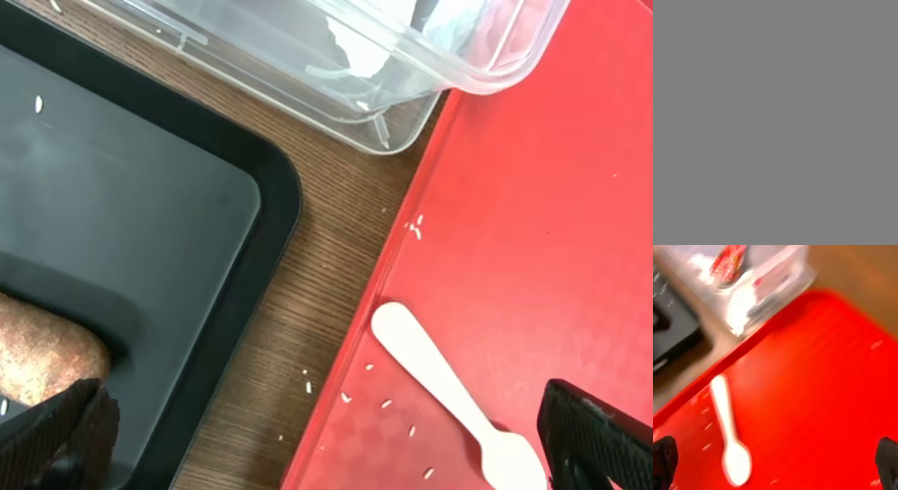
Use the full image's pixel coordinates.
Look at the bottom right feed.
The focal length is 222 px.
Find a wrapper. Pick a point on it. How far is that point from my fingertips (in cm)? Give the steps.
Where the fingertips would meet: pixel (776, 447), depth ≈ 9.5 cm
Wrapper: pixel (728, 259), depth ≈ 39.5 cm
Ahead = object depth − fingertip depth = 39.5 − 9.5 = 30.0 cm
Right of the fingertips ≈ -8.7 cm
Down from the fingertips ≈ -22.8 cm
Distance = √(ahead² + right² + down²) = √(30.0² + (-8.7)² + (-22.8)²) = 38.7 cm
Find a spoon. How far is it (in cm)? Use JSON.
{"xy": [728, 429], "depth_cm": 32.6}
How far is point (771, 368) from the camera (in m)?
0.35
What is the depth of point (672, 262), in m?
0.43
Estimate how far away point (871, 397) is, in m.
0.33
